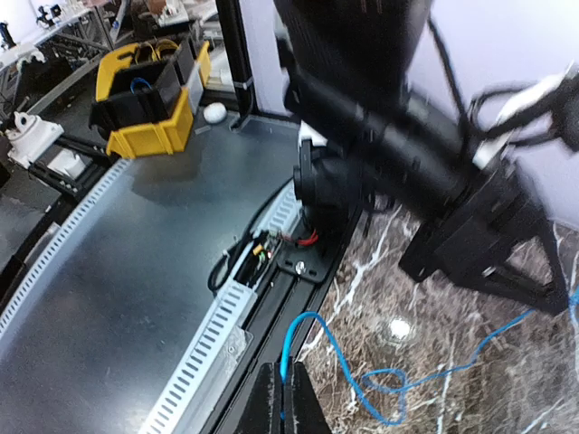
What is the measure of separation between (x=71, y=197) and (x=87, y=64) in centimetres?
284.3

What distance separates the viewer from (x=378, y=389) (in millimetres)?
312

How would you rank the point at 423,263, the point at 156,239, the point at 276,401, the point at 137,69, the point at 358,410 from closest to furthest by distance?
the point at 276,401 → the point at 423,263 → the point at 358,410 → the point at 156,239 → the point at 137,69

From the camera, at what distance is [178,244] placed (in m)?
0.45

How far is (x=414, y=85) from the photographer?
43.0 cm

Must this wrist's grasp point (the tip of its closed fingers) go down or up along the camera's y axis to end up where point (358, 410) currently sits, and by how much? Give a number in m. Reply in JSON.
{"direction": "down", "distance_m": 0.168}

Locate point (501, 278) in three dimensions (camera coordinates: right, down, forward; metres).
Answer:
(0.118, 0.032, 0.135)

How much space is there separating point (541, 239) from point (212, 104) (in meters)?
0.65

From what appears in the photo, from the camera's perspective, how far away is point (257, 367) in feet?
1.12

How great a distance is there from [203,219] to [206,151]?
163 millimetres

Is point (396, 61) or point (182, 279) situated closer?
point (396, 61)

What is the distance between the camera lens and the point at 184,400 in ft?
1.05

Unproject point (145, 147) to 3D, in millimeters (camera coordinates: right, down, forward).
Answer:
(-269, -139, 565)

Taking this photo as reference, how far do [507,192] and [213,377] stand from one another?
1.173ft

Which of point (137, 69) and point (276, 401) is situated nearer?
point (276, 401)

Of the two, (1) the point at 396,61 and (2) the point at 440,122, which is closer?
(1) the point at 396,61

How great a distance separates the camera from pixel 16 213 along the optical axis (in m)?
0.57

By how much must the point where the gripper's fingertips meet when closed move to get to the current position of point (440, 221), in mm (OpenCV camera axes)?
(75, -50, 40)

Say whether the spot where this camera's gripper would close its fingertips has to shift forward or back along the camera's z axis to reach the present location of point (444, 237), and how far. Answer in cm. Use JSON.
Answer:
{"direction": "forward", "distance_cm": 1.9}

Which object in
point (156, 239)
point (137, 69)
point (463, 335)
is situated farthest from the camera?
point (137, 69)

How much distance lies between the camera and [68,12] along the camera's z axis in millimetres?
1968

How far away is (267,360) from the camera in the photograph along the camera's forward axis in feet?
1.14

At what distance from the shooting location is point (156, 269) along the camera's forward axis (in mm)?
431

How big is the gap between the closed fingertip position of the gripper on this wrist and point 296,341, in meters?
0.28

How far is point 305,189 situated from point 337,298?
152 millimetres

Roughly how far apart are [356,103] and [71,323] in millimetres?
487

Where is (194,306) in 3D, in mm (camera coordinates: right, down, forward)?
(-115, 119, 393)
